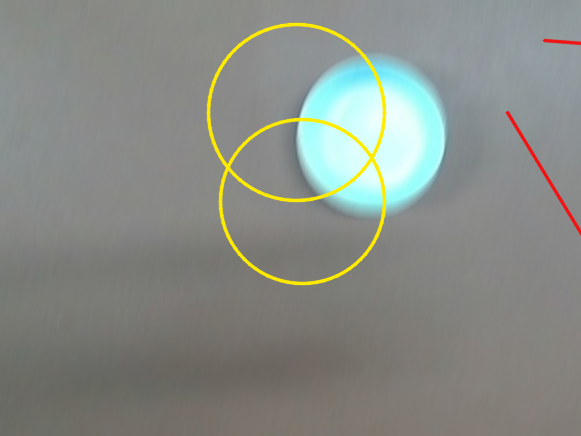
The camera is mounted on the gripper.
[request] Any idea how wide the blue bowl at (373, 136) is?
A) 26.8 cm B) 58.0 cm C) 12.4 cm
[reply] C) 12.4 cm
